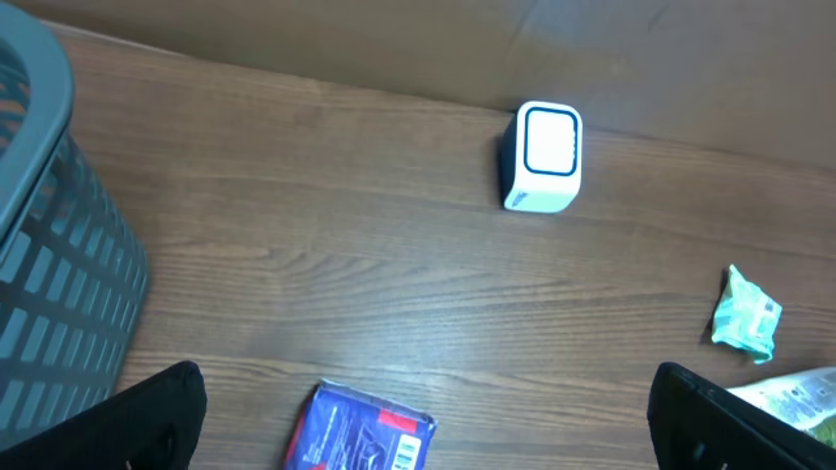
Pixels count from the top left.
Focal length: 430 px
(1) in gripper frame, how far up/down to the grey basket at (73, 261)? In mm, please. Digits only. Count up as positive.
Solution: -69
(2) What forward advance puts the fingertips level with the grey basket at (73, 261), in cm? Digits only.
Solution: 17.8
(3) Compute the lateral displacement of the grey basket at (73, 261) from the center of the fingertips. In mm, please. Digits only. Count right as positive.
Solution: -236
